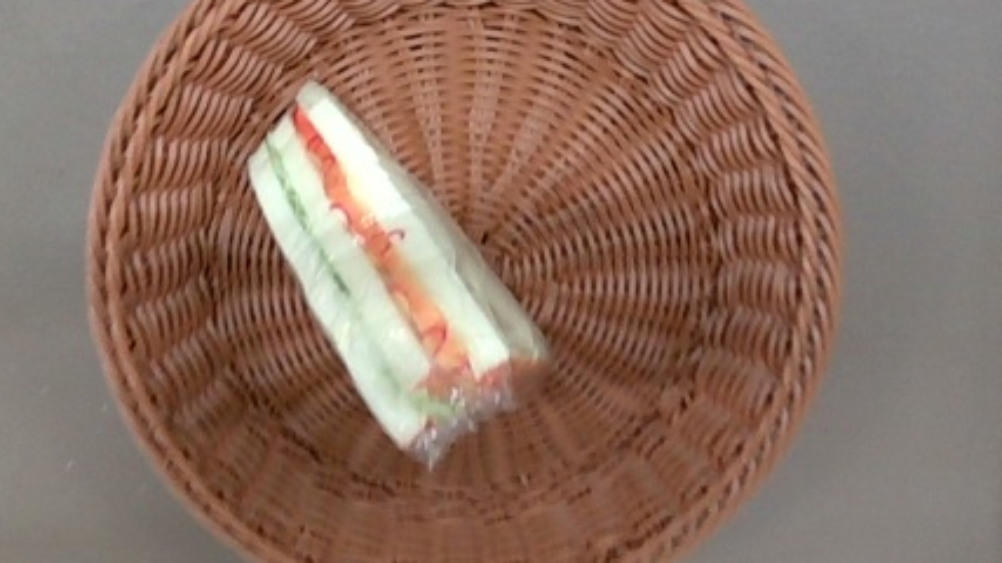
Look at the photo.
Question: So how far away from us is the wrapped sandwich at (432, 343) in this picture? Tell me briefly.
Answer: Close to 11.3 inches.

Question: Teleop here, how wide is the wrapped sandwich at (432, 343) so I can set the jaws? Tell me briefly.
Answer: Looks like 2.2 inches.

